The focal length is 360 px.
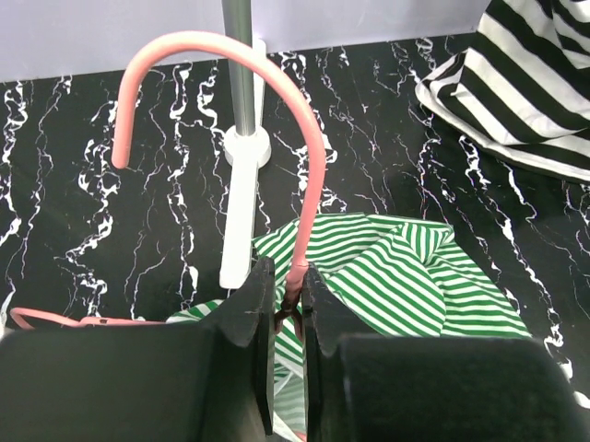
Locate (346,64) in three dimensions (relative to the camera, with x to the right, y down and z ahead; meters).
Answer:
(0.075, -0.241, 0.540)

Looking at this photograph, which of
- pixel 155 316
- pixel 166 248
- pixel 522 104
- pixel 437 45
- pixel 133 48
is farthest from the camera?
pixel 437 45

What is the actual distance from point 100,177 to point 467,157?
0.472 meters

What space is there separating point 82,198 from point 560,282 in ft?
1.851

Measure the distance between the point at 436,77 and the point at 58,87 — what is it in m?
0.545

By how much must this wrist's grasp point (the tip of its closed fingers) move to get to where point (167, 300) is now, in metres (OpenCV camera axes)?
(-0.135, 0.062, 0.232)

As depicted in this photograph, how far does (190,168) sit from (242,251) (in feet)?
0.470

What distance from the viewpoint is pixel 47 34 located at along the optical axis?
465 mm

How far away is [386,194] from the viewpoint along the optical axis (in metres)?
0.442

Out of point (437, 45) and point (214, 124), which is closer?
point (214, 124)

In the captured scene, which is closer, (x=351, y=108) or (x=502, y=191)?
(x=502, y=191)

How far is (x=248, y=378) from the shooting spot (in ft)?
0.216

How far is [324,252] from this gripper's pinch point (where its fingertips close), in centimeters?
24.6

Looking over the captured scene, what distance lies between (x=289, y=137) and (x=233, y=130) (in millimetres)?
79

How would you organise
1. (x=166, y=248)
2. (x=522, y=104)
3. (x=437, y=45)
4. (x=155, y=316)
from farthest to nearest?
(x=437, y=45)
(x=522, y=104)
(x=166, y=248)
(x=155, y=316)

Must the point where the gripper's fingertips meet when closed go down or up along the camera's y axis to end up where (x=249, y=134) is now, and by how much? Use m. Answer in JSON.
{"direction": "up", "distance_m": 0.124}

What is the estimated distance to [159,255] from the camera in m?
0.403

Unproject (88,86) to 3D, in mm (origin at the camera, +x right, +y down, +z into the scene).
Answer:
(-301, -200, 513)

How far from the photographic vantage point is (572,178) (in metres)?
0.455

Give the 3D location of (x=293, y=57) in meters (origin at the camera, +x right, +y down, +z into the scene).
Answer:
(-0.004, -0.254, 0.544)

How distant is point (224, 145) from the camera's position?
0.444 meters

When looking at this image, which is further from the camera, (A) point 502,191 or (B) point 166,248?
(A) point 502,191

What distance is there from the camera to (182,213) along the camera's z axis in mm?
427

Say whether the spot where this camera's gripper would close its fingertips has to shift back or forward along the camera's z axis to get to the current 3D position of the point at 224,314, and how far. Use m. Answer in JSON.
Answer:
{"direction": "back", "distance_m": 0.060}

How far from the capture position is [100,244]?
0.408 metres

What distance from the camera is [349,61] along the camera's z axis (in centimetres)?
54.3

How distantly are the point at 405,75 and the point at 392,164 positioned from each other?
164mm
